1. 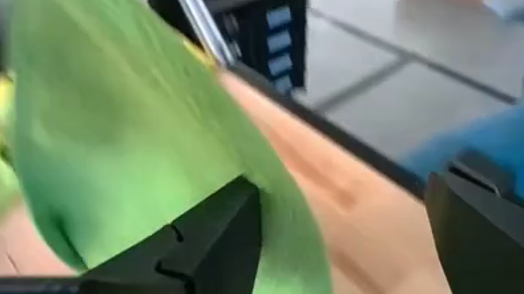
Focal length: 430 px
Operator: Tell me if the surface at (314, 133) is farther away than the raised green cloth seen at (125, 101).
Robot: Yep
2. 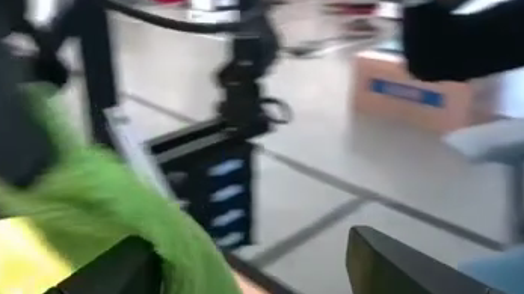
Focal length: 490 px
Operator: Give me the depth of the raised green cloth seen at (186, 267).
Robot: Maybe 10.7 cm.
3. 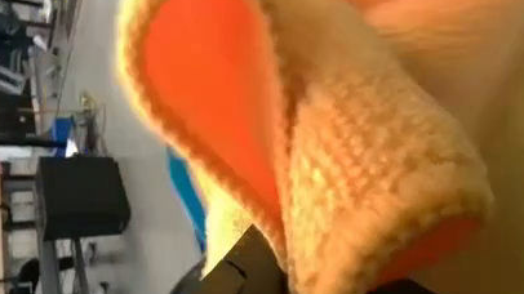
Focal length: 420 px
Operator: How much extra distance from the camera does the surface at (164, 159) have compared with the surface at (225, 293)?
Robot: About 240.9 cm.
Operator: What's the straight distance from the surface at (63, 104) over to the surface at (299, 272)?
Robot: My estimate is 488.4 cm.
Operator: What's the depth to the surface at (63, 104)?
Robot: 444.2 cm.
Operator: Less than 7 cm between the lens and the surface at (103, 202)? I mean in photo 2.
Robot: Nope
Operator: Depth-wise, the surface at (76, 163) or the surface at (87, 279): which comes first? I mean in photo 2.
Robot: It looks like the surface at (87, 279) is nearer.
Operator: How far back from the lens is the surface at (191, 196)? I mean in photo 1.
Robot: About 11.9 cm.
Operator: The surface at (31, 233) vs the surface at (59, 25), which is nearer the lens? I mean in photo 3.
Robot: The surface at (31, 233) sits closer.
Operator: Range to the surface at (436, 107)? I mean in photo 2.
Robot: Close to 287.1 cm.
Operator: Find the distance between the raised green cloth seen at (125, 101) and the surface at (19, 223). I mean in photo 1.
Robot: That's roughly 27.7 cm.
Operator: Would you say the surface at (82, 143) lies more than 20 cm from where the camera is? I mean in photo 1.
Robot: Nope
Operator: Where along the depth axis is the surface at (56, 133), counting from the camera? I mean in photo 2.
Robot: I'd estimate 10.3 cm.
